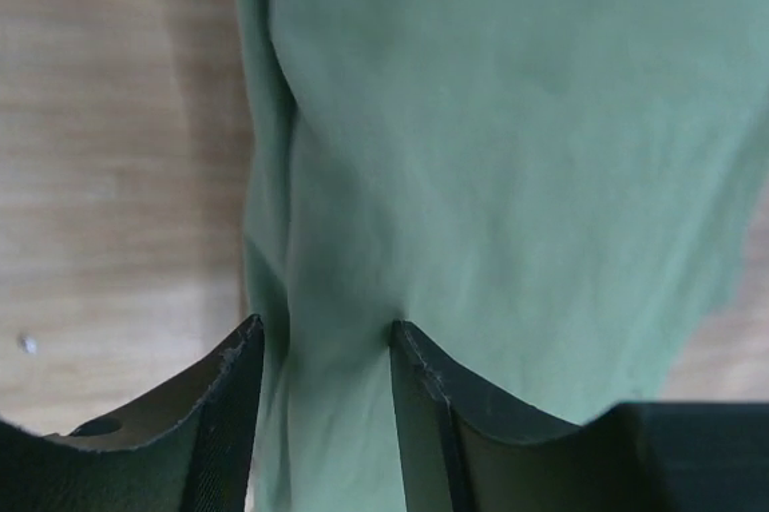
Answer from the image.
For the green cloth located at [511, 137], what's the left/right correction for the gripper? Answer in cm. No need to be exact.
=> right by 6
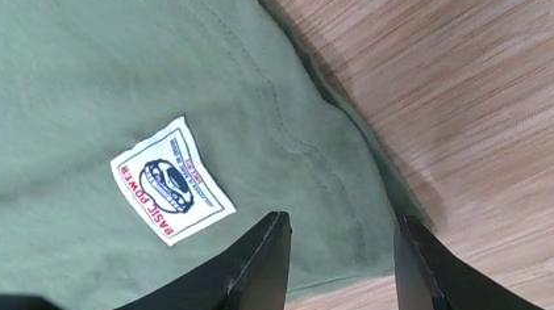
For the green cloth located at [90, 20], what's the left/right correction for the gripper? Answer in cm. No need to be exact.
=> left by 9
